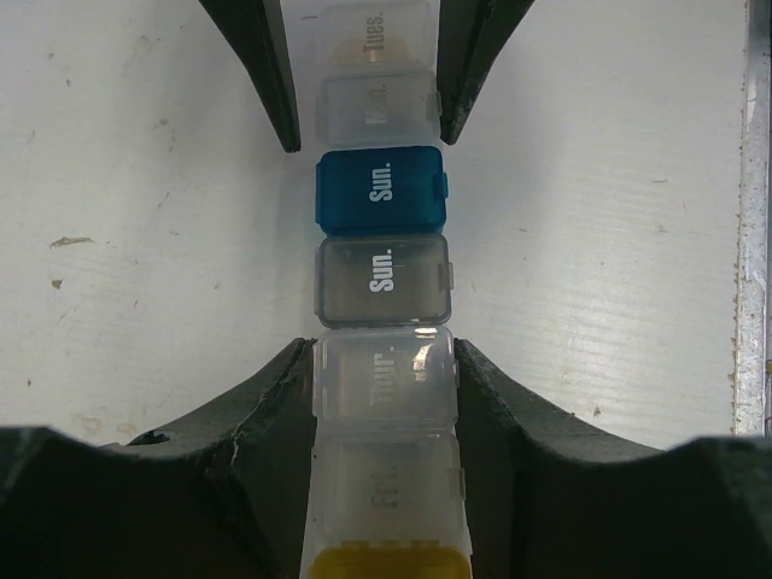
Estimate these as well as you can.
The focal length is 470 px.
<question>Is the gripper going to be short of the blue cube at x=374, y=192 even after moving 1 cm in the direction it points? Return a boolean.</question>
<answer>True</answer>
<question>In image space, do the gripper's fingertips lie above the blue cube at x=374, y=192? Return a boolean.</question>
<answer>False</answer>
